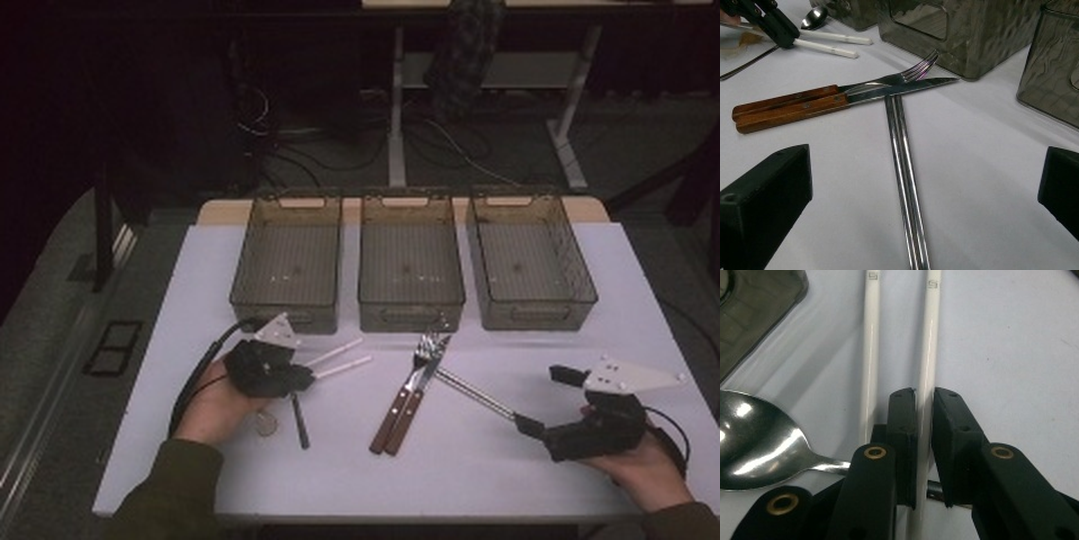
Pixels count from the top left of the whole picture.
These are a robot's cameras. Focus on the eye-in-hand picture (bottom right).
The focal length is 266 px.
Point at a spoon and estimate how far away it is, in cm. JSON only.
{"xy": [726, 430], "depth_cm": 9.6}
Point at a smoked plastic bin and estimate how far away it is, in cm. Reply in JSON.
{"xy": [751, 302], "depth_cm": 10.5}
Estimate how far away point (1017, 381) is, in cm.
12.5
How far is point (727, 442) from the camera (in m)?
0.095
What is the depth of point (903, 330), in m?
0.131
